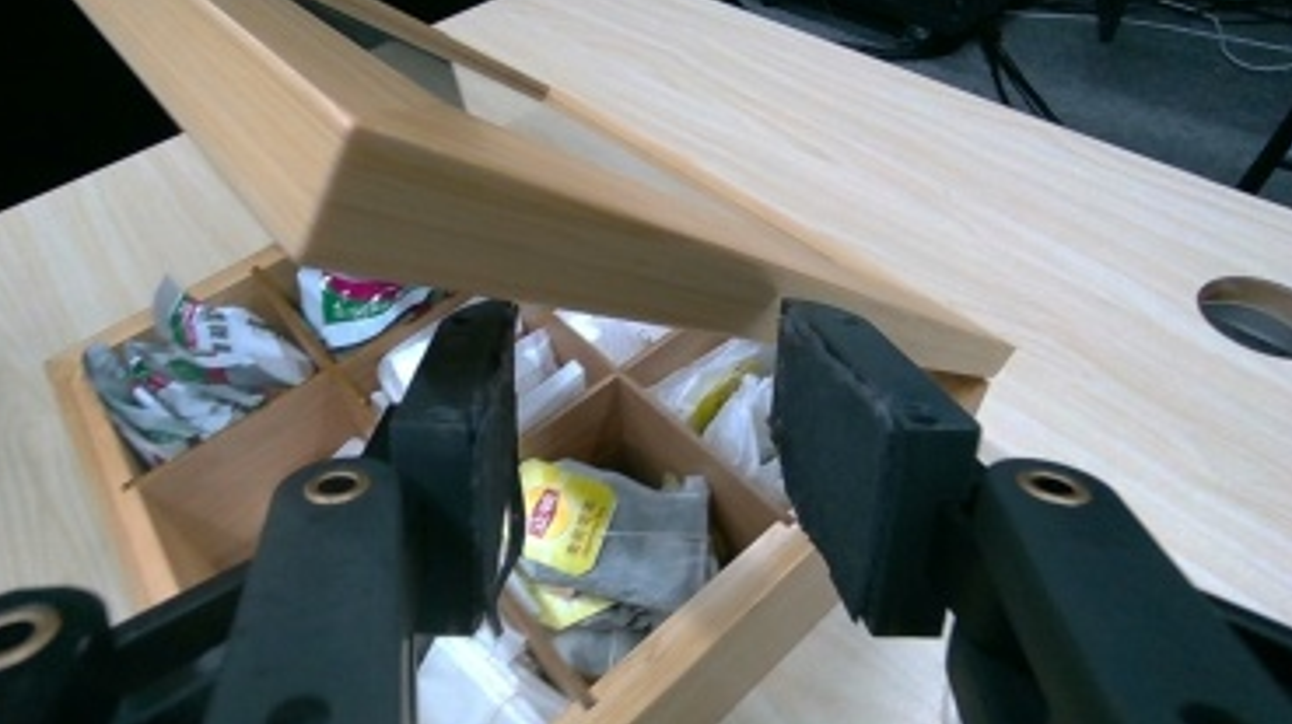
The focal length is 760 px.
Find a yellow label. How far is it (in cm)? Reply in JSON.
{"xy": [568, 498], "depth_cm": 22.7}
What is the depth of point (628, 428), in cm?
25.0
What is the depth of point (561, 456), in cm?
24.4
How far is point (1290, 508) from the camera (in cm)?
26.8
